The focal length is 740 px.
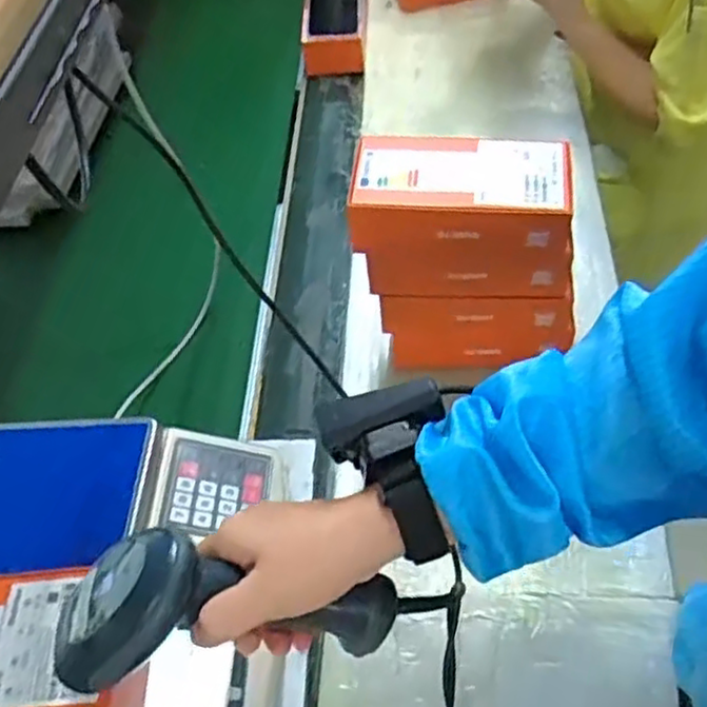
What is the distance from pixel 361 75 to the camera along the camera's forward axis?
1.125 metres

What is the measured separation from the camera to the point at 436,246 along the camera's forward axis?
2.054ft

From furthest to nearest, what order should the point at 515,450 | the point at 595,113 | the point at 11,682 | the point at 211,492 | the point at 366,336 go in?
the point at 595,113, the point at 366,336, the point at 211,492, the point at 11,682, the point at 515,450

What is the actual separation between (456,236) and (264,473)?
10.39 inches

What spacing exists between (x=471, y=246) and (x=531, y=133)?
53.5 centimetres

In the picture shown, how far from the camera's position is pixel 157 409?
926mm

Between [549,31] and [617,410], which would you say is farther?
[549,31]

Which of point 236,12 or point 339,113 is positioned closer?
point 339,113

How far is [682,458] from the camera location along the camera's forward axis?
0.354 m

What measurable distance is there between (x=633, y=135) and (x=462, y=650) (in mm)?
773

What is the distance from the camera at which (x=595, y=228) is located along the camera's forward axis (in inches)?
32.66

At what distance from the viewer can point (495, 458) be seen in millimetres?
365

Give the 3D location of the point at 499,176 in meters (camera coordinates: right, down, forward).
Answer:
(0.120, -0.145, 0.605)

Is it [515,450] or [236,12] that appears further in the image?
[236,12]

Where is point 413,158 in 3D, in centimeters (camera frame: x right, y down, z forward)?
(5.1, -16.4, 62.8)

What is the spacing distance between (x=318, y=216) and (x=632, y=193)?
1.626ft

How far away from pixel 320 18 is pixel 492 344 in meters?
0.765

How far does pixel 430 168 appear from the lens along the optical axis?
2.039 feet

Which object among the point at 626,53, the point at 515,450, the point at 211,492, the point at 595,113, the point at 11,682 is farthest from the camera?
the point at 595,113

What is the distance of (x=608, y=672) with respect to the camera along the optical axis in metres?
0.581

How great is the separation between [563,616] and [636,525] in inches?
9.37

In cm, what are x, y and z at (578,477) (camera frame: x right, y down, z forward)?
(11.3, 6.2, 36.3)

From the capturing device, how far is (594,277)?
0.825m
